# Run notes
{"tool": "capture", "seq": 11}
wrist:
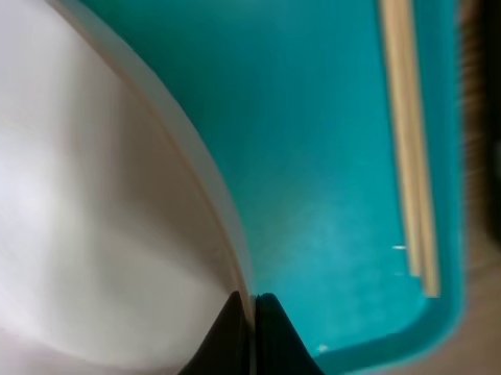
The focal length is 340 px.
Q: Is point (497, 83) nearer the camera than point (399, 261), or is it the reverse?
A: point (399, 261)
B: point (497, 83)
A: B
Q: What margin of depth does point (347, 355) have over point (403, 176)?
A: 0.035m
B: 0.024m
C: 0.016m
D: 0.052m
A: D
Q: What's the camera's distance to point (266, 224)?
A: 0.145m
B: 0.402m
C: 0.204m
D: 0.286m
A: C
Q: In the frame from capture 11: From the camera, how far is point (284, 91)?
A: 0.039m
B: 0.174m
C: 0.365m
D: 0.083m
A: B
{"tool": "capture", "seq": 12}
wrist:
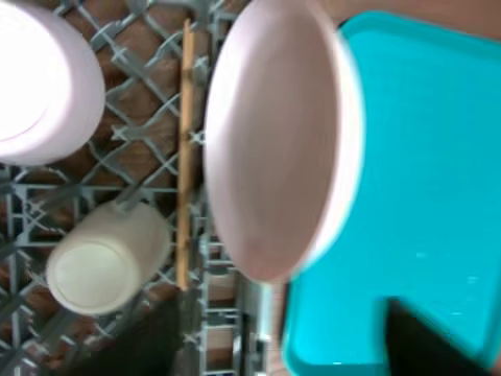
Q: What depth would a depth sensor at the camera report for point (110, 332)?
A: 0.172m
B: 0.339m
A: B
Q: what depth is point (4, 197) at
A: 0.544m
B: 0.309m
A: B
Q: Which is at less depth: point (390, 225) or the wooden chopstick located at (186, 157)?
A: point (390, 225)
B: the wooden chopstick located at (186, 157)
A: B
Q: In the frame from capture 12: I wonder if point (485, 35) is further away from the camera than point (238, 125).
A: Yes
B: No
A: A
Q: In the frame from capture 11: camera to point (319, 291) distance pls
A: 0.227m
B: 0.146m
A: A
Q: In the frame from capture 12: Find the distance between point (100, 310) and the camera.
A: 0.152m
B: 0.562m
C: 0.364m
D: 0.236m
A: D
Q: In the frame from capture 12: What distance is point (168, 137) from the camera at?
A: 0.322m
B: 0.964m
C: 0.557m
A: A
